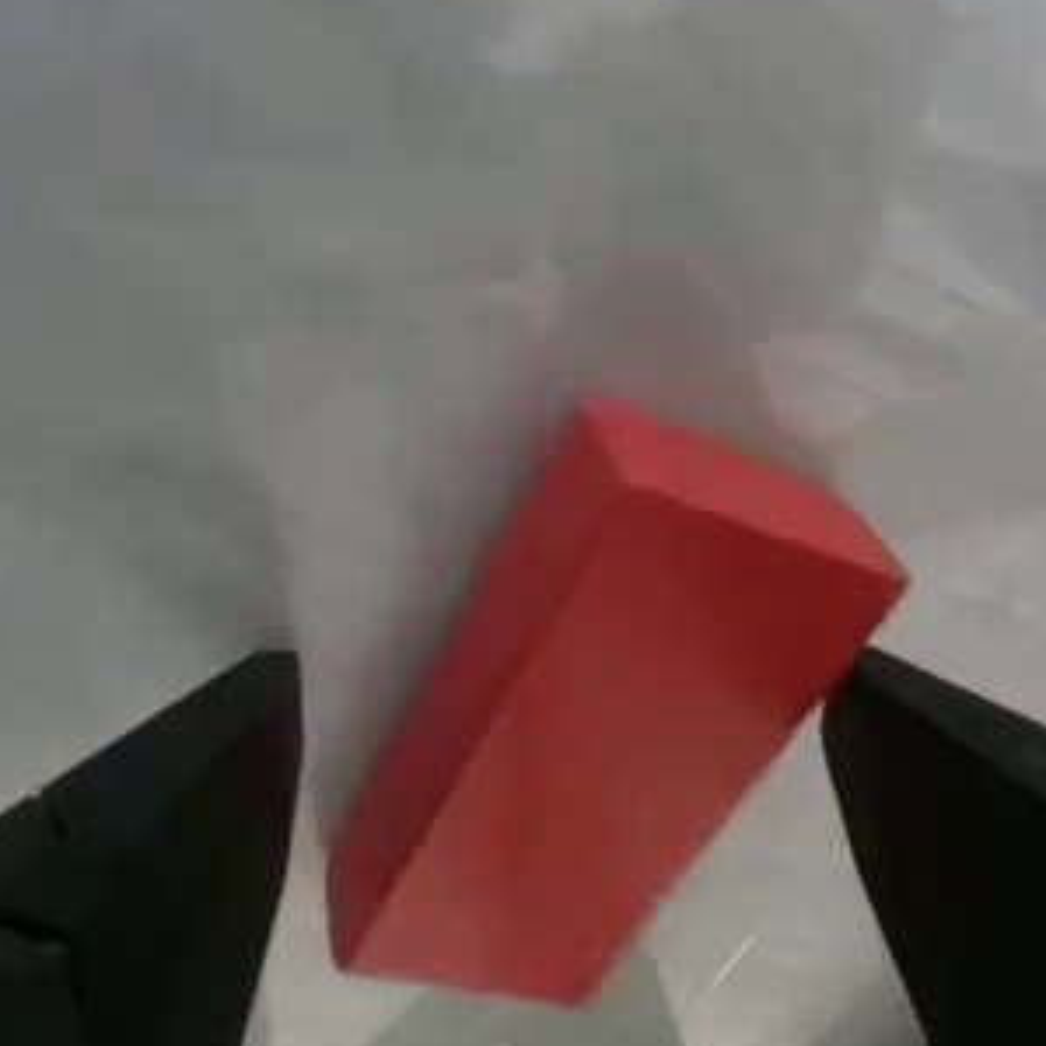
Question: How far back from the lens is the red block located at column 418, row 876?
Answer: Approximately 11.0 cm.

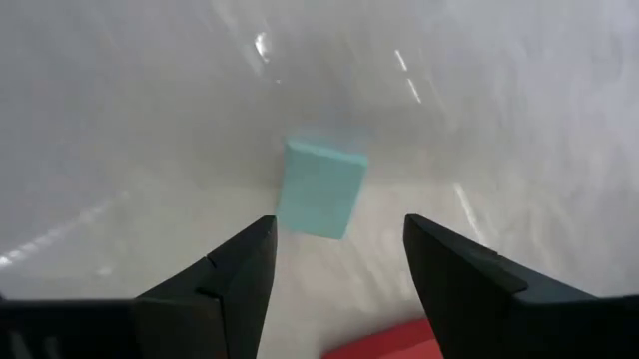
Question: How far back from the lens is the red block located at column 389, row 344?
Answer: Approximately 15.1 cm.

